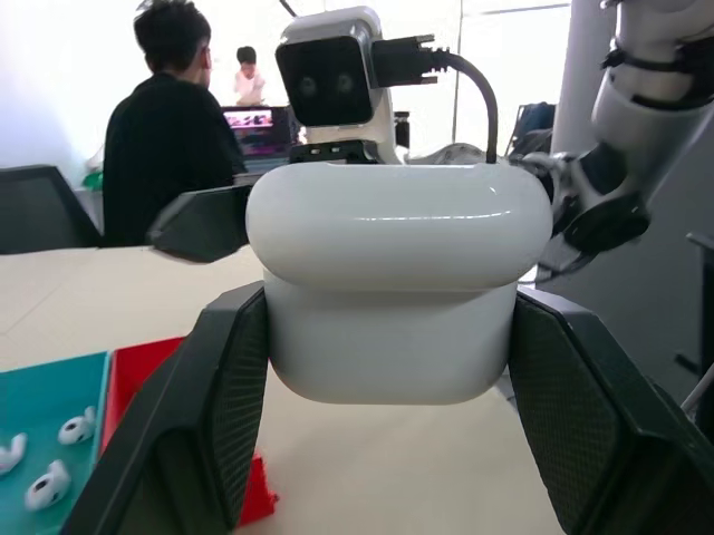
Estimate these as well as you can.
Where along the depth axis is the surface at (174, 225), counting from the camera? About 144 mm.
In three-dimensional space, how far apart are the surface at (58, 465) and the surface at (302, 107)? About 277 mm.
Which has the larger depth value, the surface at (537, 258) or the surface at (302, 107)? The surface at (302, 107).
Is the surface at (528, 259) farther from the camera than the surface at (160, 58), or is it the other way around? The surface at (160, 58).
Which is the far one, the surface at (384, 380) or the surface at (58, 465)? The surface at (58, 465).
What distance is there between the surface at (537, 258) and the surface at (384, 380)? About 38 mm.
How far off is the surface at (174, 225) from the surface at (528, 259)? About 113 mm.
